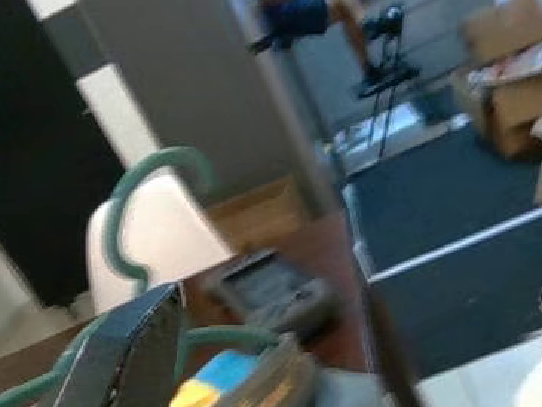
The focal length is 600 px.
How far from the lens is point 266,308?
0.538m

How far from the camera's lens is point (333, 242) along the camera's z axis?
27.68 inches

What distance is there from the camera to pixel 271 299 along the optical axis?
1.843 ft

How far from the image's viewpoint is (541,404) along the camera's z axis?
698 millimetres

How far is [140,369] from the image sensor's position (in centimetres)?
8.5

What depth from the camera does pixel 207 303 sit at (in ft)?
2.361

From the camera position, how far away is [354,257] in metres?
0.631

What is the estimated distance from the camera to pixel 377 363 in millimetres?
432

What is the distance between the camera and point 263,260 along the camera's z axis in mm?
674
